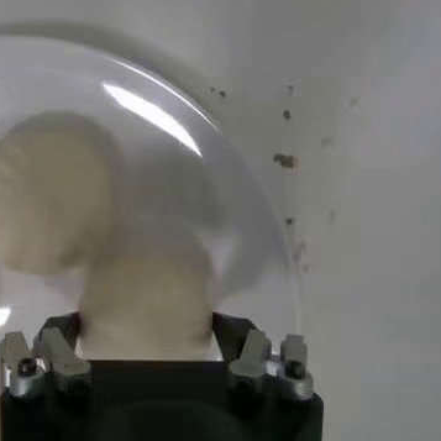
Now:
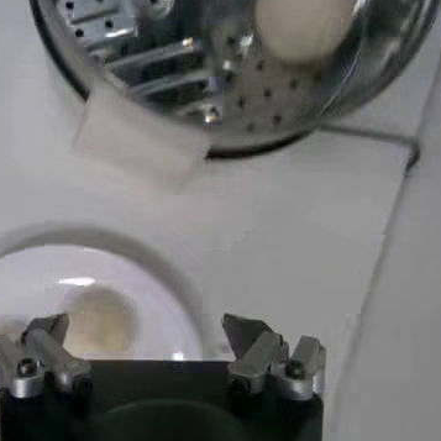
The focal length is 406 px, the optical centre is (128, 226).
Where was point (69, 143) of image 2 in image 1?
out of view
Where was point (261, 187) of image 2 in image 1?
out of view
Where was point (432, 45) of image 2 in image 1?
out of view
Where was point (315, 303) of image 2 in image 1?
[382, 87]
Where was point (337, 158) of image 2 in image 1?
out of view
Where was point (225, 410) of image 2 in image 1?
on the gripper
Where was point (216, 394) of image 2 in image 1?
on the gripper
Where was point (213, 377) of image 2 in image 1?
on the gripper
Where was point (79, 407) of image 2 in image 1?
on the gripper
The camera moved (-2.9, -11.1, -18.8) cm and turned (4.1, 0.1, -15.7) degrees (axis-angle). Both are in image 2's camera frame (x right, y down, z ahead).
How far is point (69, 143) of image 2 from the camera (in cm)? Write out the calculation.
Match in image 1: out of view, so can't triangulate
Estimated depth ≈ 43.4 cm
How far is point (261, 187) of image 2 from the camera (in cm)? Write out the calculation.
Match in image 1: out of view, so can't triangulate
Estimated depth ≈ 45.5 cm
